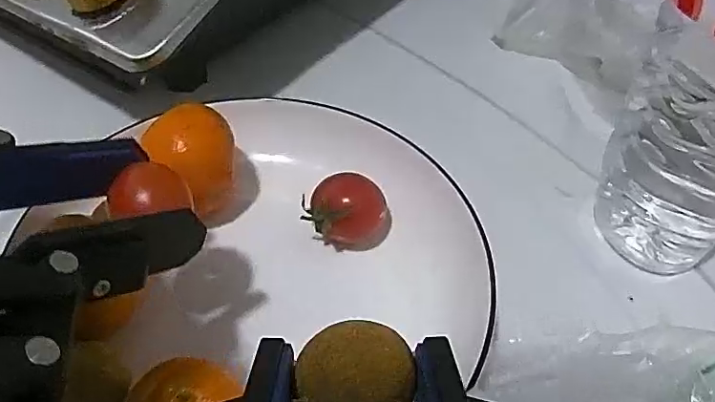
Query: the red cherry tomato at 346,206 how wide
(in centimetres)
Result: 3.2 centimeters
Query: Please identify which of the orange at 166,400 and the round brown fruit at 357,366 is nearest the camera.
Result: the round brown fruit
